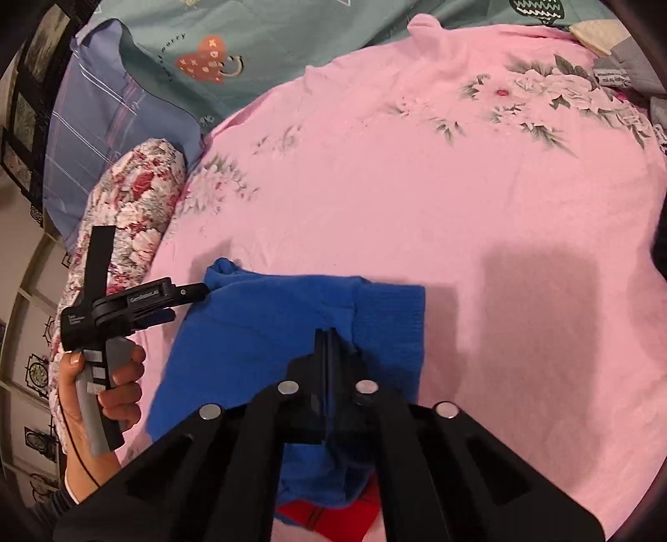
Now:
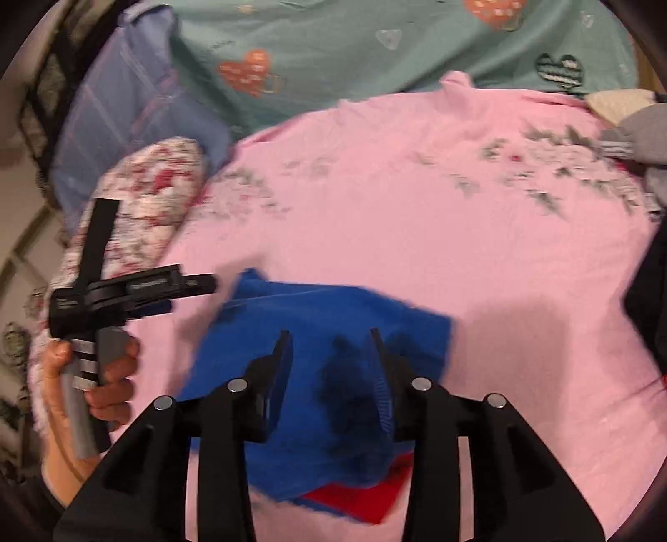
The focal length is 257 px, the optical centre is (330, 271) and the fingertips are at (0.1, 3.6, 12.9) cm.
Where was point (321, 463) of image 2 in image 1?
[288, 477]
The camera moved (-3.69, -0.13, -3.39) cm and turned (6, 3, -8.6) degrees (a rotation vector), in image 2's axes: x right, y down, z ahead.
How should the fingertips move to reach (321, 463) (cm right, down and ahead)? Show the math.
Same point in image 1: (288, 477)
Lens distortion: too large to triangulate
Depth ~ 12.6 cm
Right of the camera ~ -0.6 cm
Down from the camera ~ 11.9 cm
From the fingertips = (right, down, depth) - fingertips = (-0.6, 11.9, 12.6) - (0.1, 3.6, 12.9) = (-0.7, 8.3, -0.3) cm
If I closed now, would that point be between the fingertips? no
